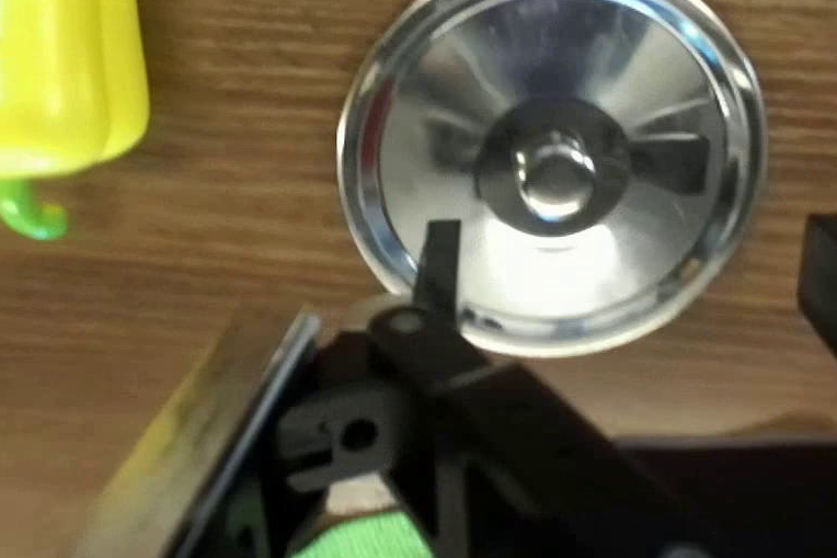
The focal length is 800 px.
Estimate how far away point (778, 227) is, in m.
0.204
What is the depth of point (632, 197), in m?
0.199
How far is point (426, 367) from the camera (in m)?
0.102
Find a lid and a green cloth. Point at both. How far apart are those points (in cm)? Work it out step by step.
Lid: pixel (552, 118), depth ≈ 19.2 cm
Green cloth: pixel (377, 533), depth ≈ 23.4 cm
Gap in the image plane ≈ 12.8 cm
Depth gap = 23.4 - 19.2 = 4.2 cm
Straight-line distance = sqrt(gap in the image plane^2 + depth gap^2) = sqrt(12.8^2 + 4.2^2) = 13.5 cm
